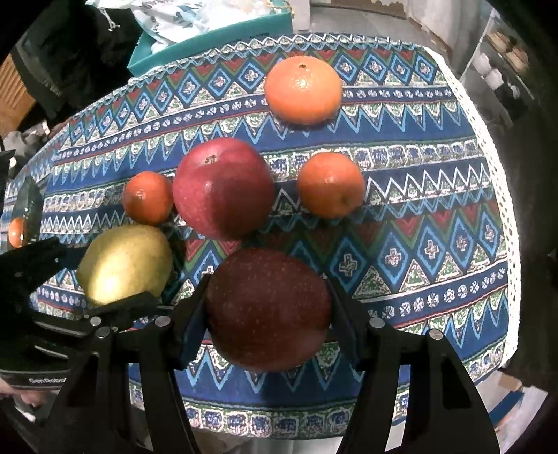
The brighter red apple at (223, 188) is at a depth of 11.9 centimeters.
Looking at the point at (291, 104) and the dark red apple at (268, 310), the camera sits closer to the dark red apple at (268, 310).
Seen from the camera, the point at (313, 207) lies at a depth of 14.0 centimeters.
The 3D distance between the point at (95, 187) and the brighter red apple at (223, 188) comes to 21.0 centimeters.
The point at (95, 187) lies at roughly 20.0 centimeters from the camera.
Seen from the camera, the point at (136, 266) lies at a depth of 12.4 centimeters.
